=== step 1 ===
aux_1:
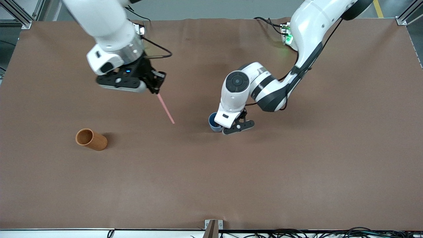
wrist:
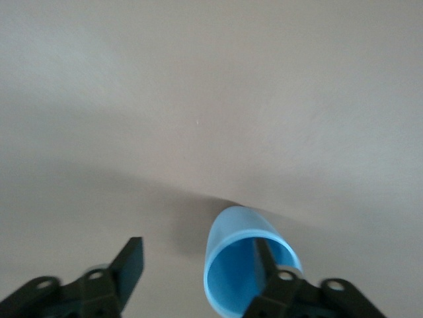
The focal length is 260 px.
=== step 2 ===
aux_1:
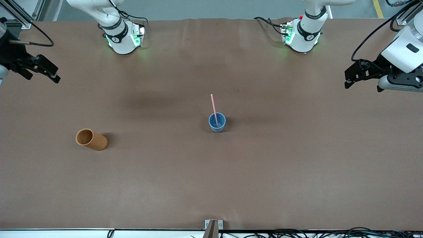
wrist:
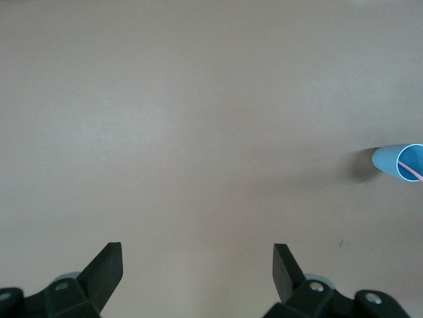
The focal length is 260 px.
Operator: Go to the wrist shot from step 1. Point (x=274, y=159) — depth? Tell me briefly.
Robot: Looks like 290 millimetres.
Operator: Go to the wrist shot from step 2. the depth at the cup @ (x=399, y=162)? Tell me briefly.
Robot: Depth: 556 millimetres.
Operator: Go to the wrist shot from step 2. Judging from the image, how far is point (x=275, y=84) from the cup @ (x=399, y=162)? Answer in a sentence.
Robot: I'd say 323 millimetres.
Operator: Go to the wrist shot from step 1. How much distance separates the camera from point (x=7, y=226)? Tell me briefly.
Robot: About 293 millimetres.
